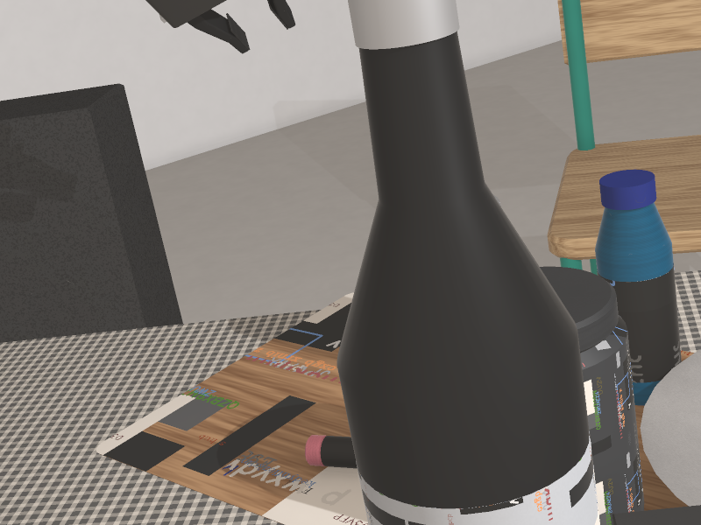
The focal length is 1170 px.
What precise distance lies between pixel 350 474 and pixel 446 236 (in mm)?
351

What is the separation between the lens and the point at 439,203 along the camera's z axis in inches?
13.13

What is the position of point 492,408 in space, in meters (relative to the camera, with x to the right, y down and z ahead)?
(0.041, 0.042, 0.333)

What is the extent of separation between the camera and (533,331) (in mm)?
339

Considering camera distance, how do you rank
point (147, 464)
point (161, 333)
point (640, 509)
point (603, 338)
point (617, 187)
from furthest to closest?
point (161, 333), point (147, 464), point (617, 187), point (640, 509), point (603, 338)

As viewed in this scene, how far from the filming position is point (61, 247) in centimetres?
143.6

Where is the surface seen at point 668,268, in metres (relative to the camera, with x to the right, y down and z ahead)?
(0.177, 0.003, 0.649)

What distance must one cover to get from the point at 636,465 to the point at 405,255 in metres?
0.268

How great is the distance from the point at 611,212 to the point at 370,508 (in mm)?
324

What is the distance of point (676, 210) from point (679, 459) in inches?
39.90

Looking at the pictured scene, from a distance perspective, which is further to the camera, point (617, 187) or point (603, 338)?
point (617, 187)

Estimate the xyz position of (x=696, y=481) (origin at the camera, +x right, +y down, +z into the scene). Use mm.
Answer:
(168, 107, 567)

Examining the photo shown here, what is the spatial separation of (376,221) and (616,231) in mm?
326

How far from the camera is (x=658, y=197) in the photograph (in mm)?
1607

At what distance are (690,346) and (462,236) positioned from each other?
0.441 meters

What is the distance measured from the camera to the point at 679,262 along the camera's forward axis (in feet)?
8.279

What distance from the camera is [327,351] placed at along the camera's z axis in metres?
0.816

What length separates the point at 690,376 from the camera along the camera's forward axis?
0.659 m

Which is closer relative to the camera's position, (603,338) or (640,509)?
(603,338)

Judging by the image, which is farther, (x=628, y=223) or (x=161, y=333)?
(x=161, y=333)

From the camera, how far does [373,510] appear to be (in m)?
0.370

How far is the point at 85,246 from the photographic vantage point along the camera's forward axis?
4.694ft

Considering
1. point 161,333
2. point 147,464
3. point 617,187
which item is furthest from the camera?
point 161,333
